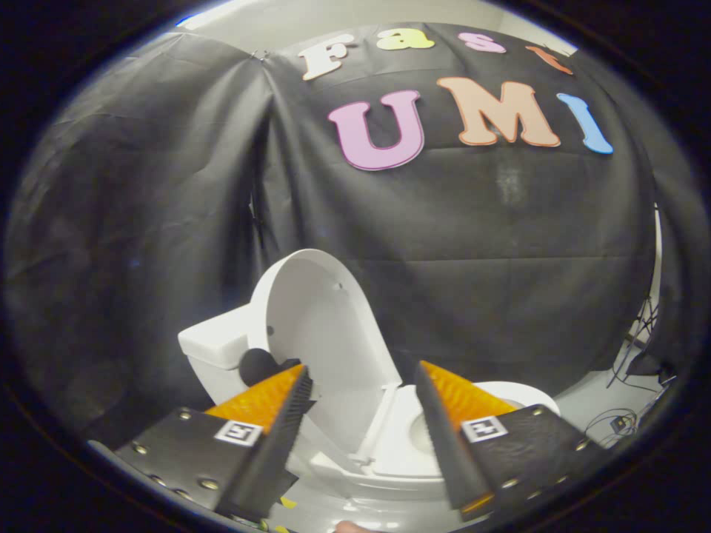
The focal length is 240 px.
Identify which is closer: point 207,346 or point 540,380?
point 207,346

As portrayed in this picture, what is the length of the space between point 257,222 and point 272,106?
0.592 m

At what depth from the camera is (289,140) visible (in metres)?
0.793

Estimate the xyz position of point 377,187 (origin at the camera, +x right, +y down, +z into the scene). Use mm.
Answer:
(69, -295, 752)

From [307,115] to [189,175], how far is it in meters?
0.558

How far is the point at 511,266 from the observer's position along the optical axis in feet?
2.033

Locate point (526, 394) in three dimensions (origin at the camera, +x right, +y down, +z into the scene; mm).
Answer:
(357, 307, 344)

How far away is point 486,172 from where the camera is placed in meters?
0.604

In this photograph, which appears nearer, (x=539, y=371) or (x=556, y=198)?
(x=556, y=198)

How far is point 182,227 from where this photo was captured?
1.640ft

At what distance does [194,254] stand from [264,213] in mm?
307

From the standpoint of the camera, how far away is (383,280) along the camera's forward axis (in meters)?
0.793

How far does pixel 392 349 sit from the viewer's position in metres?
0.821

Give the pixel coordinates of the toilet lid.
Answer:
(321, 333)

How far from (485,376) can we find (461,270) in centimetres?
45.3

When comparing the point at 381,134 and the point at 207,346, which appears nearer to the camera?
the point at 207,346

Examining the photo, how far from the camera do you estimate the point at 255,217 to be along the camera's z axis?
75.2 cm

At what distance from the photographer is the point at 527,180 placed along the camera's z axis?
0.553 m
